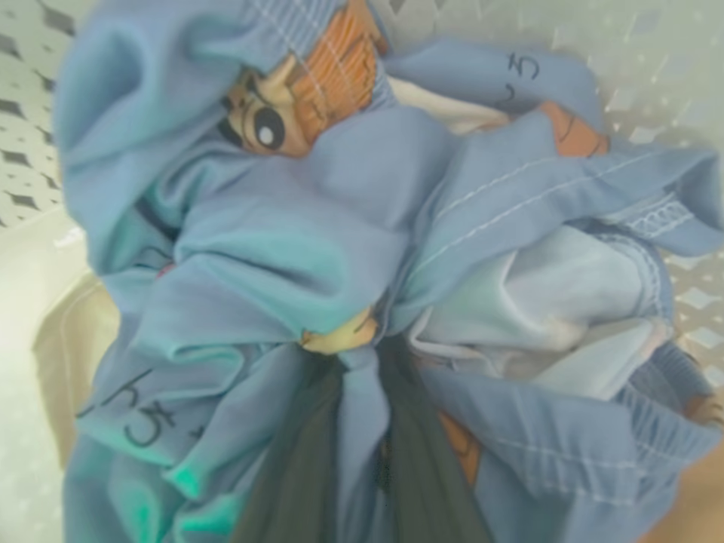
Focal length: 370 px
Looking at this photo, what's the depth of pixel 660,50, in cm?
about 14.1 centimetres
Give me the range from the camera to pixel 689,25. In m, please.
about 0.140 metres
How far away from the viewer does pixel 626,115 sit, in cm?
about 14.5 centimetres
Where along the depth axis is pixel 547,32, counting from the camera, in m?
about 0.135 metres
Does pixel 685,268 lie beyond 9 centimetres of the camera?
yep
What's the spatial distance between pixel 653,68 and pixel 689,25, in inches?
about 0.9 inches
